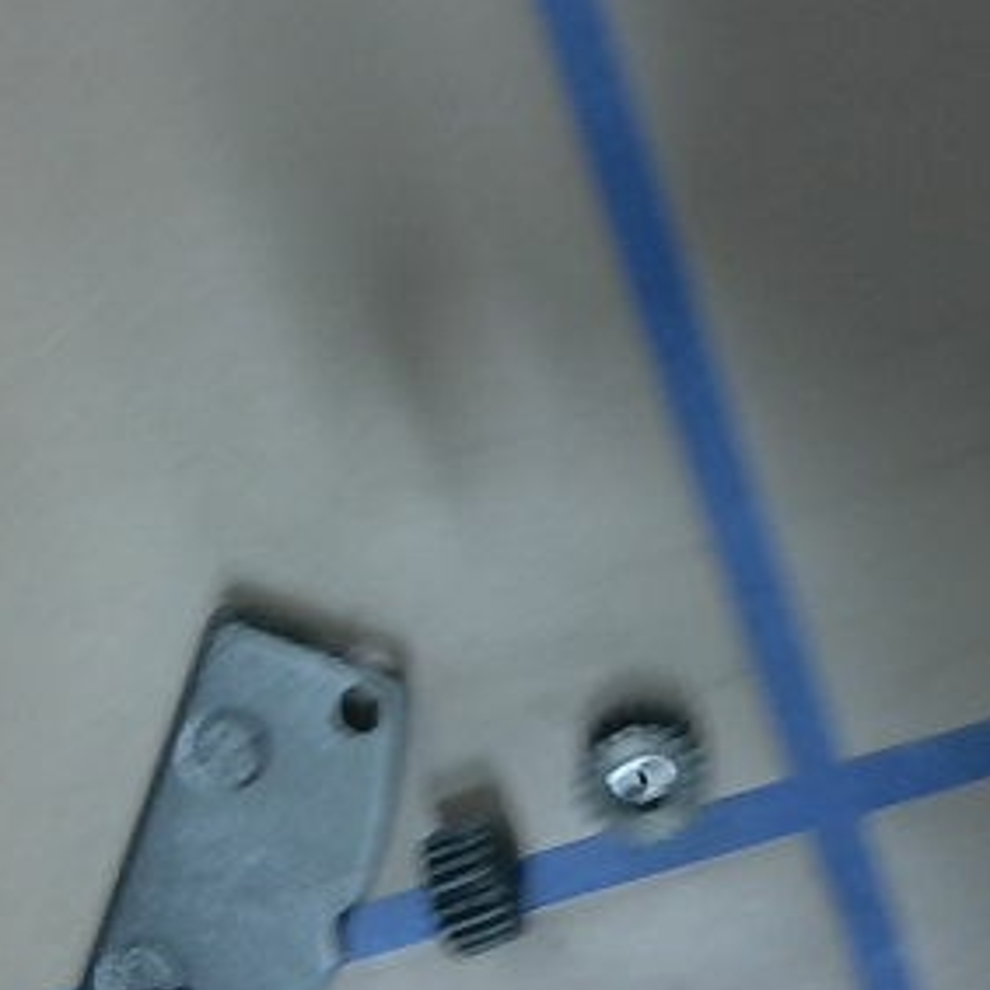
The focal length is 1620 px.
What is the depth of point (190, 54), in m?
0.259
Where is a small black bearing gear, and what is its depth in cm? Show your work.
Pixel: (467, 858)
Opposite edges: (455, 823), (496, 945)
Span in the image = √((496 − 455)² + (945 − 823)²) = 129 px
True span ≈ 2.3 cm
Distance = focal length × true span ÷ span in the image = 1620 × 2.3 ÷ 129 = 28.9 cm
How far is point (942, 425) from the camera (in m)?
0.264
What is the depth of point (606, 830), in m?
0.283
